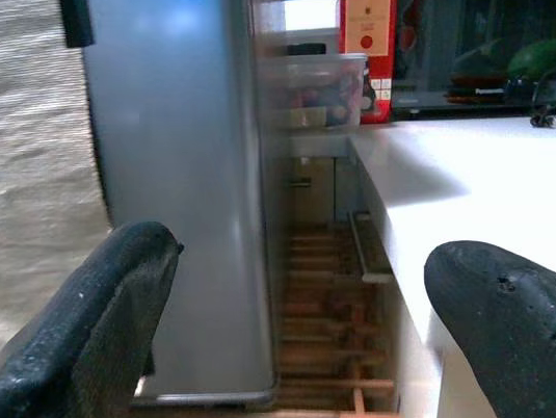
Q1. Say which is more distant from the camera: the spot at pixel 528,48 or the grey panel at pixel 167,181.
A1. spot at pixel 528,48

Q2. Compared with the spot at pixel 137,230, is the red carton at pixel 368,34 farther from the camera? Reply YES or NO.
A2. YES

Q3. Where along the depth axis is the spot at pixel 456,214, counting from the camera, in millimeters? Digits only.
A3. 288

Q4. Does the spot at pixel 171,168 appear closer to the camera than the spot at pixel 214,401 in this picture? Reply YES or NO.
A4. YES

Q5. Tell me the distance from the camera to the spot at pixel 532,357. (Unit: millimeters) Digits only.
A5. 68

Q6. I want to know how far the spot at pixel 151,197 is from the camera. (Unit: millimeters) Digits only.
A6. 265

